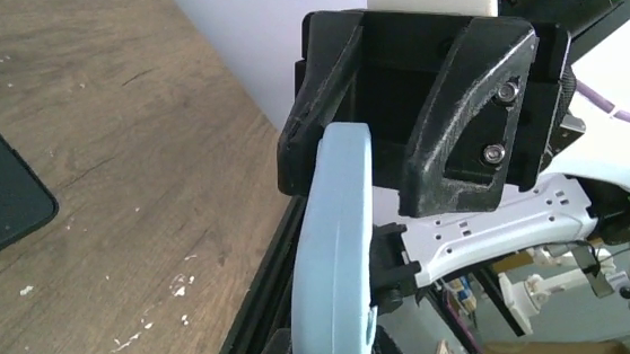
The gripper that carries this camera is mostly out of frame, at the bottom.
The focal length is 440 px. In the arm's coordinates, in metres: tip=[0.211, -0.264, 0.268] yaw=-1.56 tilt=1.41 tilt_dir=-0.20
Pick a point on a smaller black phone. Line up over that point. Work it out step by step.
Smaller black phone: pixel (8, 204)
Where the gripper would land: below the image
Error right in the image ≈ -0.052 m
Error up in the image ≈ 0.180 m
Image right, in the arm's axes = (cos(yaw), sin(yaw)) = (cos(-1.56), sin(-1.56)) = (0.011, -1.000)
Image up, in the arm's axes = (-sin(yaw), cos(yaw)) = (1.000, 0.011)
Move = error right · image right + error up · image up = -0.052 · (0.011, -1.000) + 0.180 · (1.000, 0.011) = (0.179, 0.054) m
Goal = tip + move = (0.211, -0.264) + (0.179, 0.054) = (0.390, -0.210) m
Distance to move = √(0.179² + 0.054²) = 0.187 m
Already lined up (within 0.02 m)? 0.187 ≥ 0.02, so no
